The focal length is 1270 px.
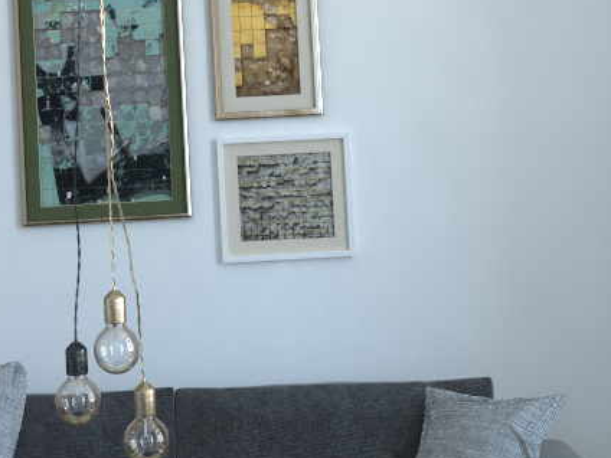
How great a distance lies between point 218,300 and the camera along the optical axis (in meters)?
4.16

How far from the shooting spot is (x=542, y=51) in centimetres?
418

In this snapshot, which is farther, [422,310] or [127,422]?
[422,310]

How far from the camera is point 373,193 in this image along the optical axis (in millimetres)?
4173

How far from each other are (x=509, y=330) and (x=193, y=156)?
1.16 metres

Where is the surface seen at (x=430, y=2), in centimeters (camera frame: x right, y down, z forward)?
(41, -74, 416)

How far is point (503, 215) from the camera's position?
165 inches

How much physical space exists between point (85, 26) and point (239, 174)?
71 cm

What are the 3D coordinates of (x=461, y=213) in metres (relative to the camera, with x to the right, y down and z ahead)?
(0.50, -0.05, 4.18)

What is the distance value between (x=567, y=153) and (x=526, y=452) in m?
1.13

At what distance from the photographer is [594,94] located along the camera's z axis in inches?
165

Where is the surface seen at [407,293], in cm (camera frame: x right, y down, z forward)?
(32, 20, 419)

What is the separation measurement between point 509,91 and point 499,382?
3.08 feet

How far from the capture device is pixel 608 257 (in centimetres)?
420

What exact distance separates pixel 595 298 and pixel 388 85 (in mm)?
953

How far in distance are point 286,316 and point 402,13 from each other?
41.7 inches

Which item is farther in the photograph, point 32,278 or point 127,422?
point 32,278

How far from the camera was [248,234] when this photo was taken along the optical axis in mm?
4160

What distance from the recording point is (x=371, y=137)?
4.16 meters

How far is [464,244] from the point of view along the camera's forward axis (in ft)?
13.7

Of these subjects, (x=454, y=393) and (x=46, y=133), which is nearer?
(x=454, y=393)
